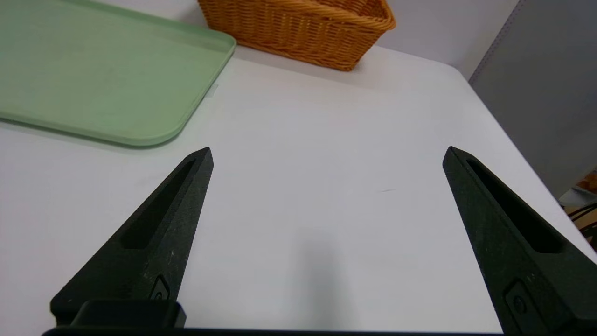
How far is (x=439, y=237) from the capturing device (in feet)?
0.812

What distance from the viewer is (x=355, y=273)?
20.8 cm

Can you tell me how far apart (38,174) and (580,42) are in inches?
33.06

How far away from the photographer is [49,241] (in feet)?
0.593

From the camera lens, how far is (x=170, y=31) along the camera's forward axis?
42.1 cm

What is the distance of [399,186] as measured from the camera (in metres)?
0.283

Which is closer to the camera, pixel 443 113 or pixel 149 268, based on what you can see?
pixel 149 268

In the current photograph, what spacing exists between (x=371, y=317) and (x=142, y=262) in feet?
0.528

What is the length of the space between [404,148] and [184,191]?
28.2 centimetres

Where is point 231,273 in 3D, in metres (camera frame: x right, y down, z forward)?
(-0.044, 0.065, 0.190)

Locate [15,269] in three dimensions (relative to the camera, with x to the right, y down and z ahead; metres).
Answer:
(-0.158, 0.055, 0.166)

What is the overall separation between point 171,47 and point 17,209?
26.7cm

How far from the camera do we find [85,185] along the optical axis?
214 millimetres

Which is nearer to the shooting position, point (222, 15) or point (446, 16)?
point (222, 15)

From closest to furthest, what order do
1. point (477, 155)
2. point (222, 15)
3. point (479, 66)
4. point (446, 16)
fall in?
point (477, 155), point (222, 15), point (446, 16), point (479, 66)

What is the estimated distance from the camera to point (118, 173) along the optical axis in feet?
0.745

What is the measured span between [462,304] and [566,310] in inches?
6.64

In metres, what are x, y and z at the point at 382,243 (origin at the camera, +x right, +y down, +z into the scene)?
(0.063, 0.056, 0.231)

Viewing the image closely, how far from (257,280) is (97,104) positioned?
0.223m

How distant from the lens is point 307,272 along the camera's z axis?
20.1 cm

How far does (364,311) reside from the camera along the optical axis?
0.190 meters

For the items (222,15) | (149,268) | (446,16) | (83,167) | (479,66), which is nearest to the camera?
(149,268)

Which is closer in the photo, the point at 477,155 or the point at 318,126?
the point at 318,126
